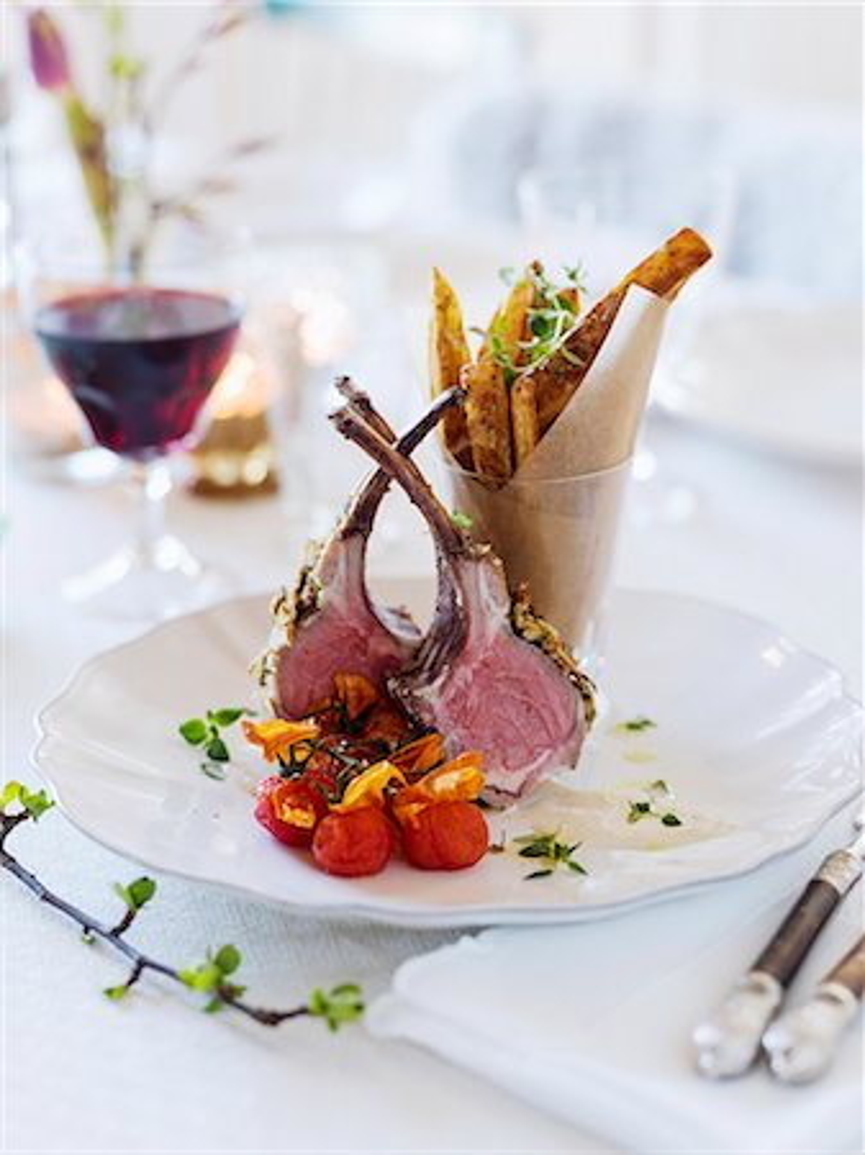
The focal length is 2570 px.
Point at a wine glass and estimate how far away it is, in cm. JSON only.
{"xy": [139, 391], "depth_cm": 110.5}
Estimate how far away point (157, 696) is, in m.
0.942
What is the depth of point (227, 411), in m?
1.242
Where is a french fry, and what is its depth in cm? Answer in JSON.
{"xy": [604, 316], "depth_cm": 89.0}
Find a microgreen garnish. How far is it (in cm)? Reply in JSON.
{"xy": [540, 322], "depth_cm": 92.1}
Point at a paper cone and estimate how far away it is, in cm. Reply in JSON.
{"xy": [573, 481], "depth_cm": 90.7}
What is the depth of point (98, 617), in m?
1.089
